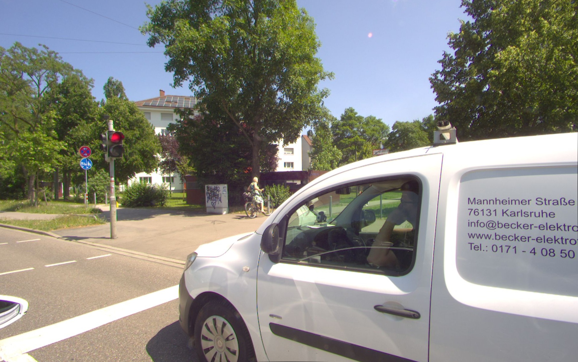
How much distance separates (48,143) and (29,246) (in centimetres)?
1395

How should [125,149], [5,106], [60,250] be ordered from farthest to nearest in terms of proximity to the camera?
[5,106], [125,149], [60,250]

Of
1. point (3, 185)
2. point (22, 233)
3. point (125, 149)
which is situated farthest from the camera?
point (3, 185)

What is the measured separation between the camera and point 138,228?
397 inches

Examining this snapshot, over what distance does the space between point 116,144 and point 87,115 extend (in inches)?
1247

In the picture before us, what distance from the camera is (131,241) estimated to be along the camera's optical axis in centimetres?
805

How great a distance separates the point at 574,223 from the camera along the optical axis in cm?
127

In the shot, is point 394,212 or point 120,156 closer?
point 394,212

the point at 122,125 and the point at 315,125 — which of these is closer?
the point at 315,125

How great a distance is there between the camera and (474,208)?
4.82ft

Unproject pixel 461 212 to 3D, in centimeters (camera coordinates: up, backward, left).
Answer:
(-12, -146, -85)

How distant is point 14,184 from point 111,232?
3499 centimetres

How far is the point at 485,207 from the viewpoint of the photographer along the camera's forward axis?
145cm

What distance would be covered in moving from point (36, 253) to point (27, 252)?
12.1 inches

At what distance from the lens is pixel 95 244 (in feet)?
26.2

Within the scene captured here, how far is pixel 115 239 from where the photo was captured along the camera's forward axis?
8528 millimetres

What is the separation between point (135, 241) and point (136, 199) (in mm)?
12830

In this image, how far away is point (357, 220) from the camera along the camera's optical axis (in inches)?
132

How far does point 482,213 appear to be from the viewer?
143 centimetres

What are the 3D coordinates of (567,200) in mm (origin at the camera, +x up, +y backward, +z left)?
(-60, -1319, -1243)

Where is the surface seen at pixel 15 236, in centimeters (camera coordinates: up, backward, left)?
(-149, -928, 860)

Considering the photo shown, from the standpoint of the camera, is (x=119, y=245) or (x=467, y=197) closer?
(x=467, y=197)

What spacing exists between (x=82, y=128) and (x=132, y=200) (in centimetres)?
1848
